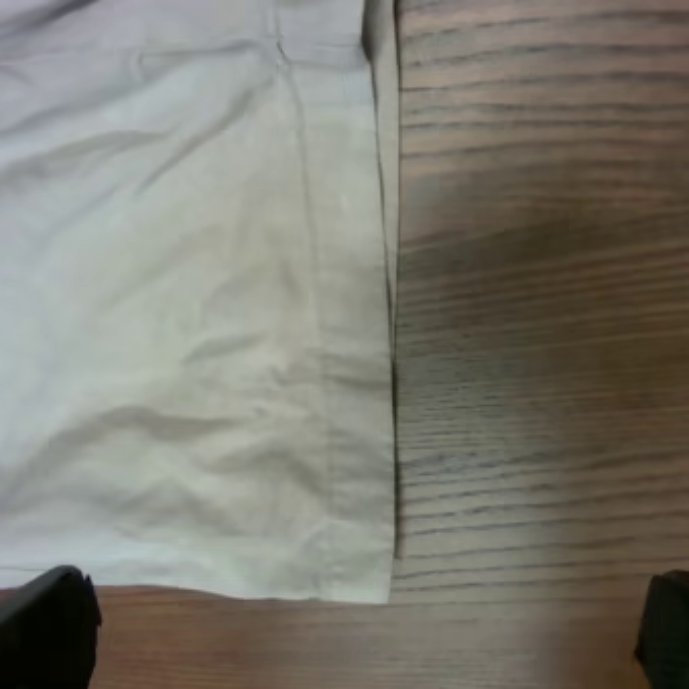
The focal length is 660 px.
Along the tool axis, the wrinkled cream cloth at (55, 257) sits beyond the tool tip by 7.6 in.
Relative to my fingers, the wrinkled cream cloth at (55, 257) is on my left.
